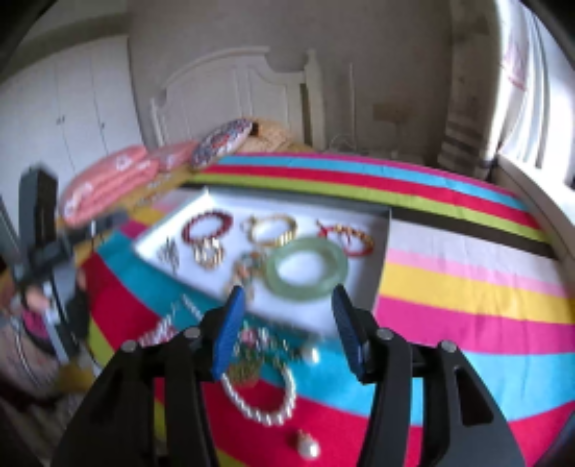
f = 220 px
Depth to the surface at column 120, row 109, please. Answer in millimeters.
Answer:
1497
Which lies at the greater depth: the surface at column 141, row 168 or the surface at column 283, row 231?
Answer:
surface at column 141, row 168
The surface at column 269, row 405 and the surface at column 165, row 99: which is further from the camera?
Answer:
surface at column 165, row 99
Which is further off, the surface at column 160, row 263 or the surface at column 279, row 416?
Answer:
surface at column 160, row 263
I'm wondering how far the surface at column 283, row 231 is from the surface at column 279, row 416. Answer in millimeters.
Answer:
213
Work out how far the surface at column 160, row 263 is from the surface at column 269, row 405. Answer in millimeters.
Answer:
222
